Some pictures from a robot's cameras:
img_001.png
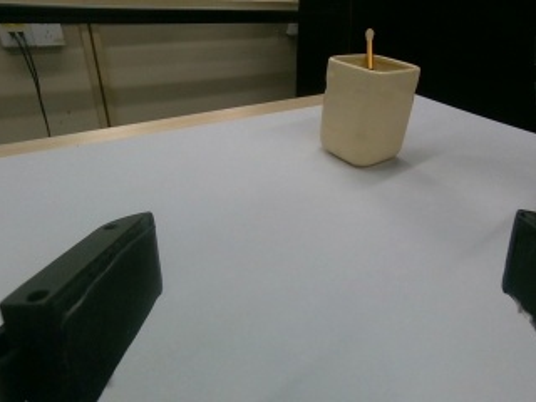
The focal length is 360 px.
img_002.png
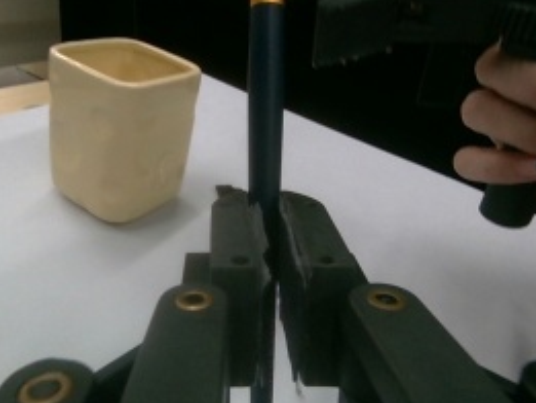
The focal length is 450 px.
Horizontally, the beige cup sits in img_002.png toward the left.
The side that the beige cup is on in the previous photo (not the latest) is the right.
